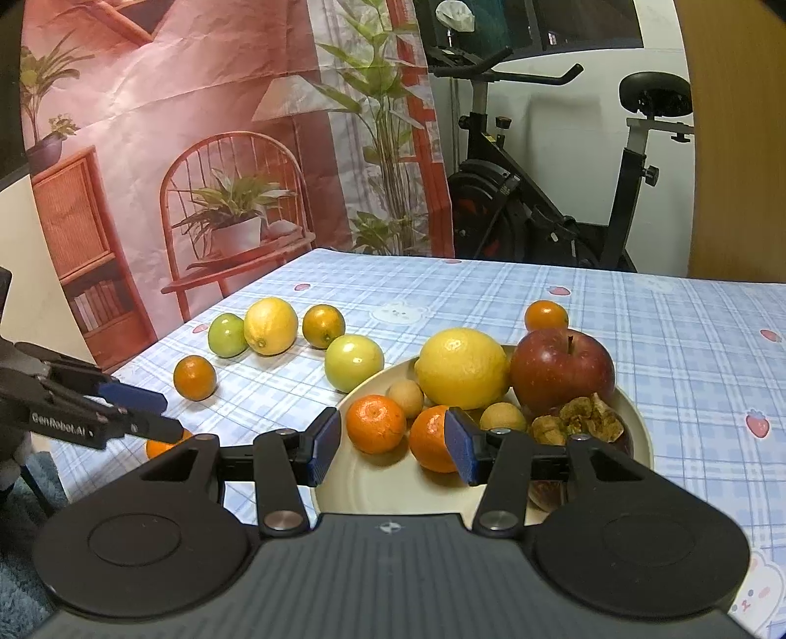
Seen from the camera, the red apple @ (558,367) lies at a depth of 186 millimeters.
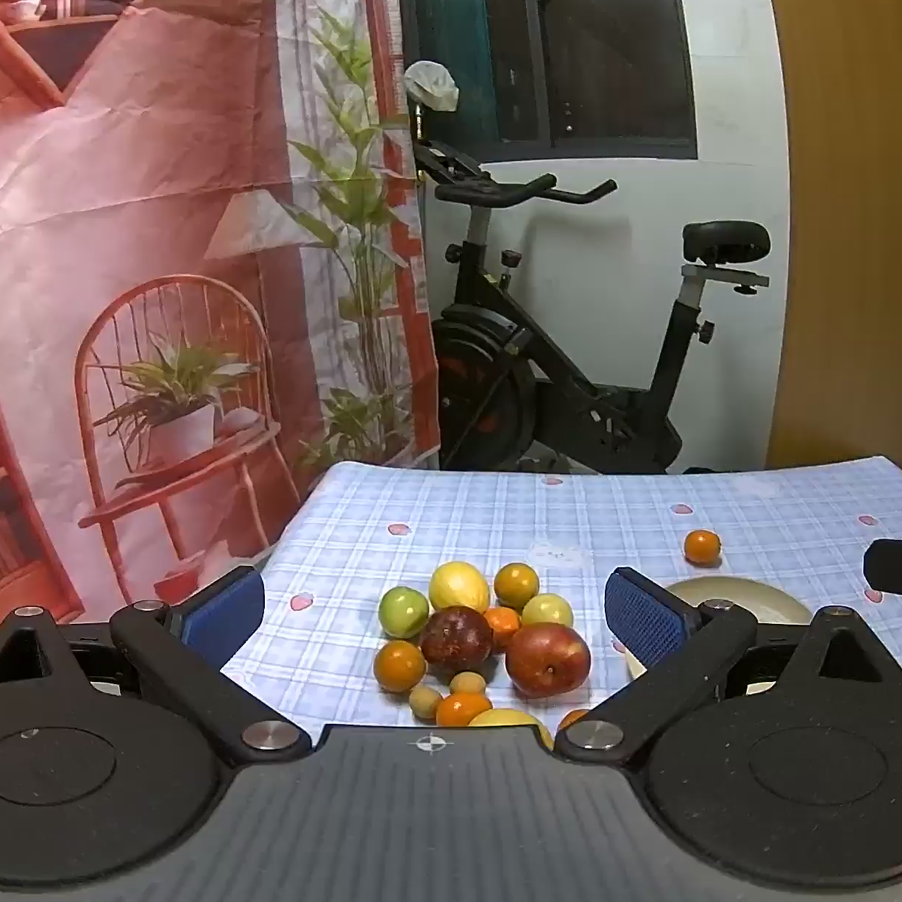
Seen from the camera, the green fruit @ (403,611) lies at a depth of 426 millimeters.
